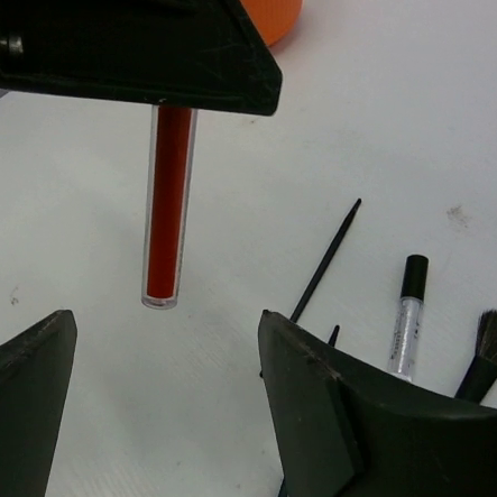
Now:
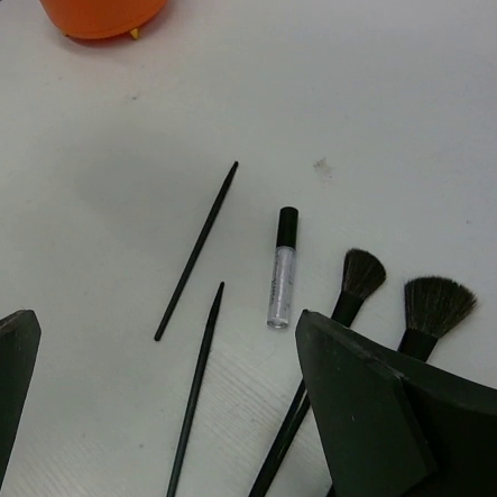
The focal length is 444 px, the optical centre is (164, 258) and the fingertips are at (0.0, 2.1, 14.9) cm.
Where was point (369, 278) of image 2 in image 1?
out of view
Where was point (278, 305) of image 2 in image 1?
[401, 360]
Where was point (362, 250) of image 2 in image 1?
out of view
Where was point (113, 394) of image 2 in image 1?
[212, 426]
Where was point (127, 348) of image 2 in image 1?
[230, 380]
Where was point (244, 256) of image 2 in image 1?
[363, 301]
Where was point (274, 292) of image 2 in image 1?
[397, 345]
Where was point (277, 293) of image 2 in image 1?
[401, 347]
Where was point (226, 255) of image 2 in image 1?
[343, 297]
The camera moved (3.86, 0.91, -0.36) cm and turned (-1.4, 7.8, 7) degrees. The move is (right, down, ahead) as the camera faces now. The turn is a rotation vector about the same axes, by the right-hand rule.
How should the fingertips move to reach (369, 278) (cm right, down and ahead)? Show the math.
Same point in image 1: out of view, so can't triangulate
Depth by eye ≈ 28.7 cm
Right of the camera = (x - centre x) · depth / focal length = (369 - 164) · 28.7 / 444 = 13.3 cm
Down from the camera = (y - centre y) · depth / focal length = (278 - 258) · 28.7 / 444 = 1.3 cm
From the fingertips = (right, down, depth) - fingertips = (13.3, 1.3, 28.7) - (0.0, 2.1, 14.9) = (13.3, -0.8, 13.8) cm
Between the fingers? no
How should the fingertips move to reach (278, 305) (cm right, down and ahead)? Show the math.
Same point in image 1: (401, 360)
Lens distortion: small
With the camera's turn undone = (401, 360) rotated by (1.4, -7.8, -7) degrees = (337, 319)
Disparity in x = 337 - 278 = 59 px
Pixels from centre = 337 - 164 = 173 px
Depth = (focal length · move right - pixels from centre · move ahead) / disparity = (444 · 3.86 - 173 · (-0.36)) / 59 = (1713.84 - (-62.28)) / 59 = 1776.12 / 59 = 30.1 cm
Right of the camera = (x - centre x) · depth / focal length = (278 - 164) · 30.1 / 444 = 7.7 cm
Down from the camera = (y - centre y) · depth / focal length = (305 - 258) · 30.1 / 444 = 3.2 cm
From the fingertips = (right, down, depth) - fingertips = (7.7, 3.2, 30.1) - (0.0, 2.1, 14.9) = (7.7, 1.1, 15.2) cm
Between the fingers? no
